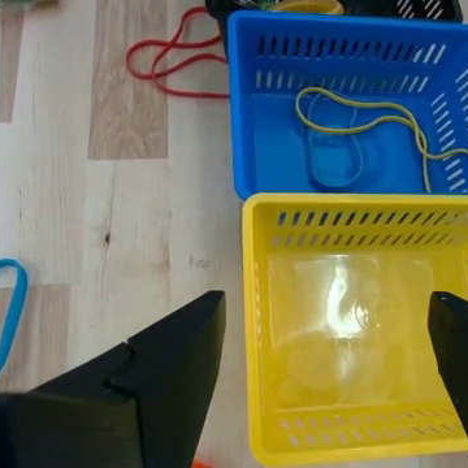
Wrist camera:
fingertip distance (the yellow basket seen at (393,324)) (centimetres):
14
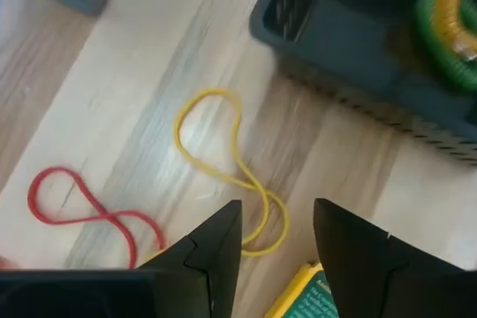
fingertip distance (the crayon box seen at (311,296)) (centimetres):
5
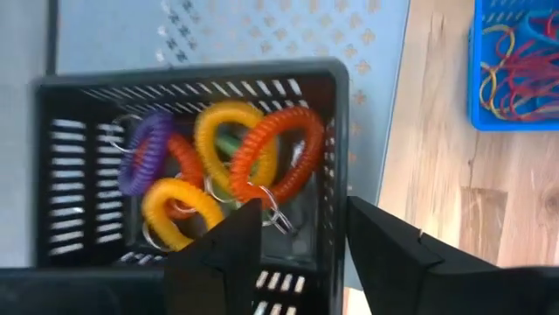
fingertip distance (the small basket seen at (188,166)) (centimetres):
8
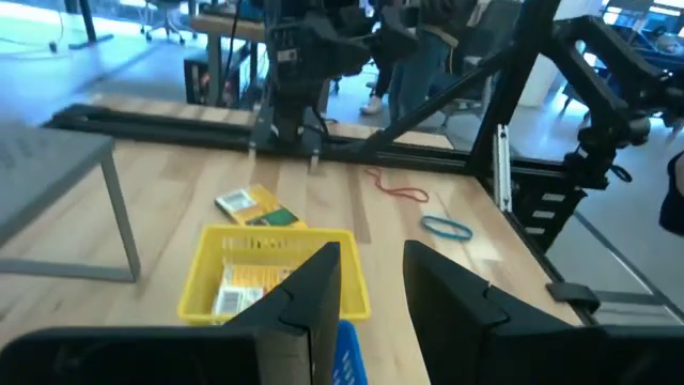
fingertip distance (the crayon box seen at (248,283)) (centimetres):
25
